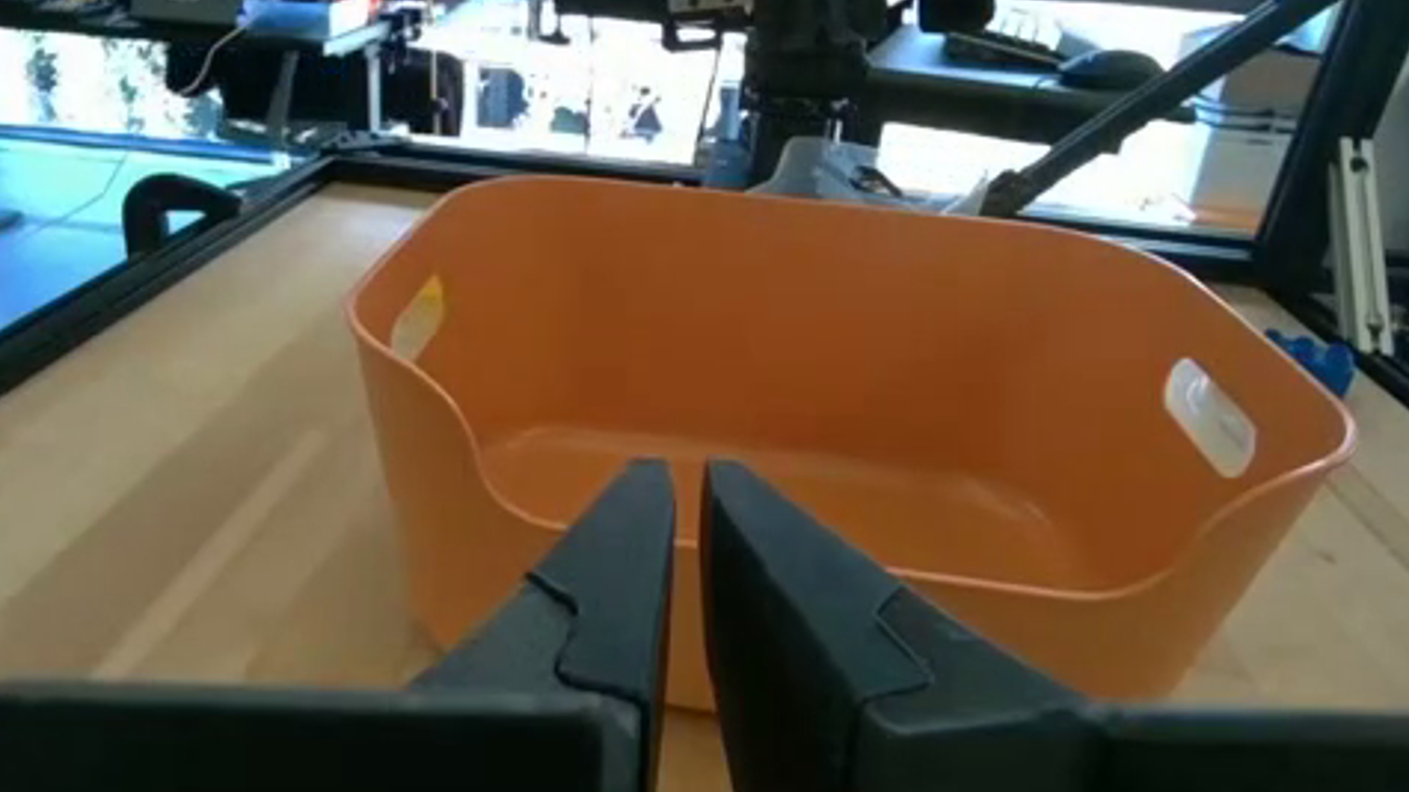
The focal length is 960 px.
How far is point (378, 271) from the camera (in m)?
0.312
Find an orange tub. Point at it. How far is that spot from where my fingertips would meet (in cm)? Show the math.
Where the fingertips would meet: at (676, 499), depth ≈ 11.0 cm
Orange tub: at (820, 431), depth ≈ 42.7 cm
Forward = object depth − fingertip depth = 42.7 − 11.0 = 31.7 cm
Right of the fingertips ≈ 9.3 cm
Down from the fingertips ≈ 2.5 cm
Straight-line distance = √(forward² + right² + down²) = √(31.7² + 9.3² + 2.5²) = 33.1 cm
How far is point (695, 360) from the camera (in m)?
0.424
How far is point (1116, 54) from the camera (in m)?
1.060
